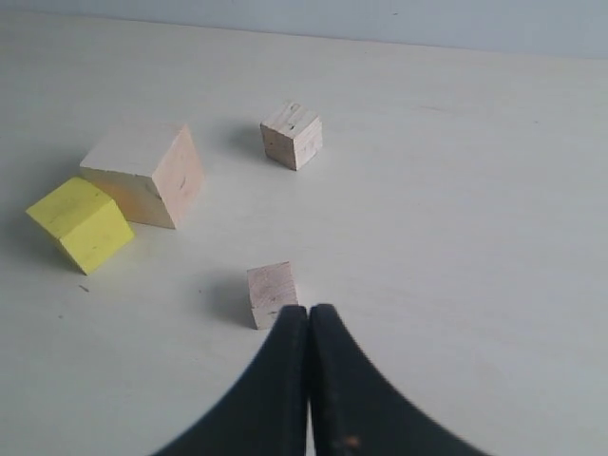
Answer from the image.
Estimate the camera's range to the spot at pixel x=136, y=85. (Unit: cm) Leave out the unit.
67.4
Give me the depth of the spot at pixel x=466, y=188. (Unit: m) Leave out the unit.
0.498
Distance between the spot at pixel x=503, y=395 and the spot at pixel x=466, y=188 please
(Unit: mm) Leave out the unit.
216
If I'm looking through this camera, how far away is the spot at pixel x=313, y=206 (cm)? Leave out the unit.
50.0
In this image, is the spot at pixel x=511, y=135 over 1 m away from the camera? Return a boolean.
False
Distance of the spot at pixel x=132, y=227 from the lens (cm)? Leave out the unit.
50.2
